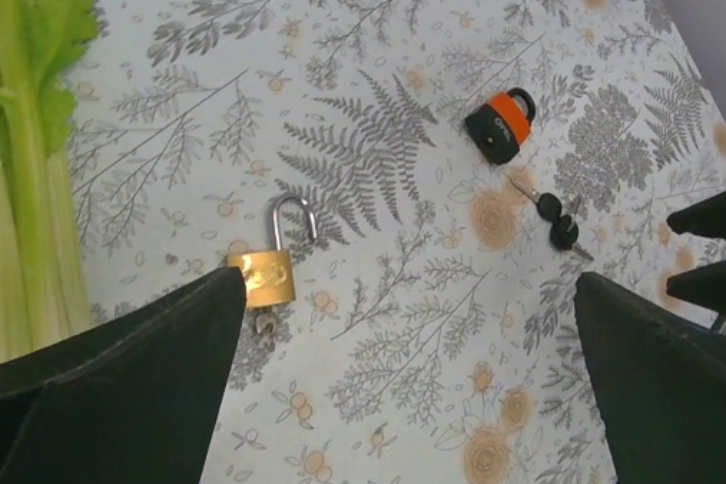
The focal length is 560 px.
With respect to the gripper's fingertips, which is farther: the orange-and-black padlock at (499, 126) or the brass padlock at (267, 269)? Answer in JSON. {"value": "orange-and-black padlock"}
With respect to the brass padlock at (267, 269), is the key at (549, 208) on the right or the left as seen in the photo? Answer in JSON. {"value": "right"}
The key stays where it is. Does the orange-and-black padlock at (499, 126) need to move up or down in the image to get there? Answer in JSON. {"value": "down"}
